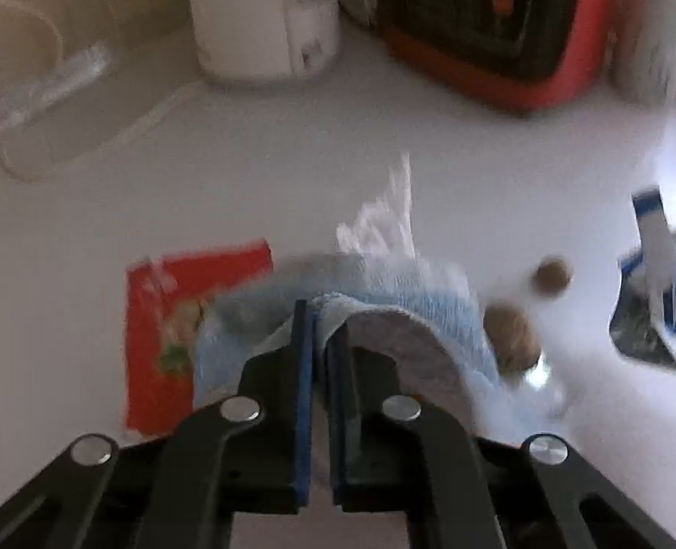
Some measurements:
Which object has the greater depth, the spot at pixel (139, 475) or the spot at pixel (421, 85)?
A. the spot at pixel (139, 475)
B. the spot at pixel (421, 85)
B. the spot at pixel (421, 85)
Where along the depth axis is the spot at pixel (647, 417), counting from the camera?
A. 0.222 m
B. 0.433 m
A. 0.222 m
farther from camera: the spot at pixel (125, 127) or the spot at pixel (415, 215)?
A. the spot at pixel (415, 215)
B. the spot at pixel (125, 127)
B. the spot at pixel (125, 127)
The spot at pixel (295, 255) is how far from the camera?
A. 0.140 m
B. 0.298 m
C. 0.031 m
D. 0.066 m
B. 0.298 m
